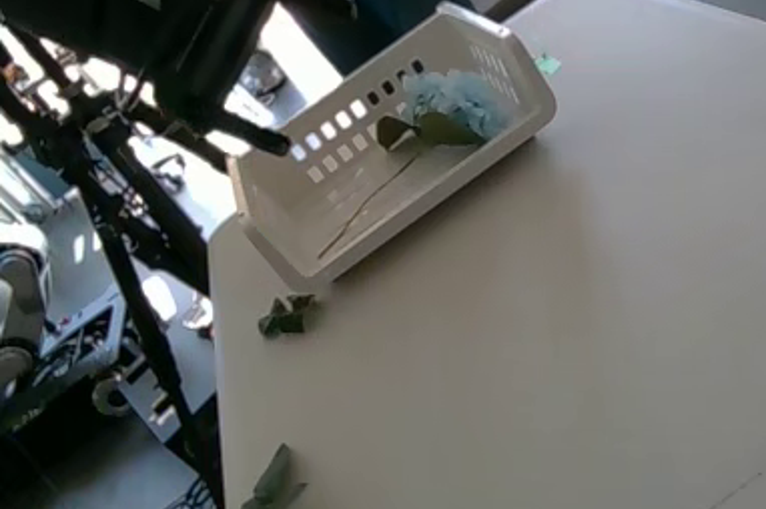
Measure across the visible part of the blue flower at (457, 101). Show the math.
True span ≈ 13.0 cm
Edges: (406, 91), (506, 111)
Span in pixels = √((506 − 406)² + (111 − 91)²) = 102 px
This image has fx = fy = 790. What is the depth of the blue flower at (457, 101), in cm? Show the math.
Depth = focal length × true span / span in pixels = 790 × 13.0 / 102 = 100.7 cm
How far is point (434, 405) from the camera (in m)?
0.671
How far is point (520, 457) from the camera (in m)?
0.584
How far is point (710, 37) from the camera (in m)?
0.892
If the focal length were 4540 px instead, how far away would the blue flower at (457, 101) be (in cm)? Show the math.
Depth = focal length × true span / span in pixels = 4540 × 13.0 / 102 = 578.6 cm
